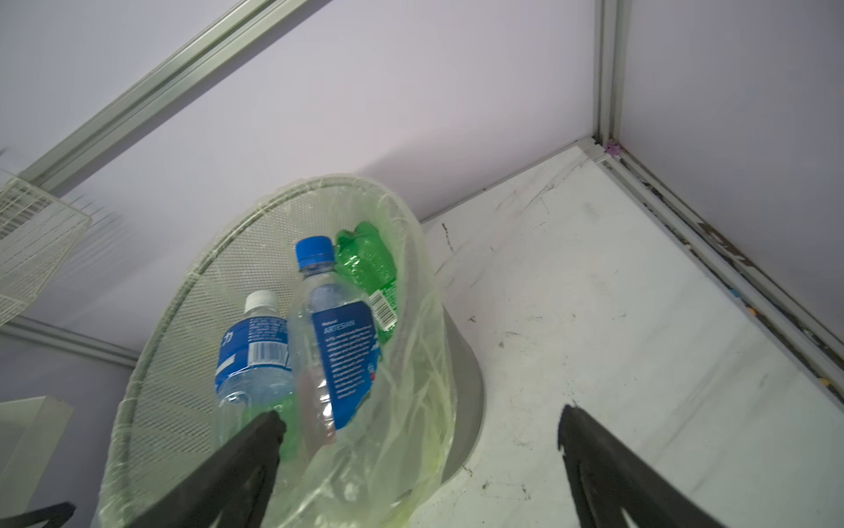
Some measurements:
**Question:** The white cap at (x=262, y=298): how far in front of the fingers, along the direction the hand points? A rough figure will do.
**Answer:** 18 cm

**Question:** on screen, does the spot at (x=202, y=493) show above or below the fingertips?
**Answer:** Below

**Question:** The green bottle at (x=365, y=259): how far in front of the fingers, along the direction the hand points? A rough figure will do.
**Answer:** 19 cm

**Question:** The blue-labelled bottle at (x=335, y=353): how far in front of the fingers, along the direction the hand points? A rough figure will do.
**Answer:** 9 cm

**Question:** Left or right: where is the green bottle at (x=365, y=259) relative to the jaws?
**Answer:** Left

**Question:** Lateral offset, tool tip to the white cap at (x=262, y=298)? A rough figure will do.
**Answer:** 15 cm left

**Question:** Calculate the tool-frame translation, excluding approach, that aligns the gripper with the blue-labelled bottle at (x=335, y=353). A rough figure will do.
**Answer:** 6 cm left, 6 cm down

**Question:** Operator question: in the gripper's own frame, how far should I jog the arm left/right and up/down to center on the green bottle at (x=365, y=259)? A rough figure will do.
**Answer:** 5 cm left, 4 cm down

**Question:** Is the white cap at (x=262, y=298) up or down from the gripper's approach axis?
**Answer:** Down

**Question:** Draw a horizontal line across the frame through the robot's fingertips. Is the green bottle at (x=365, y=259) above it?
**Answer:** Yes

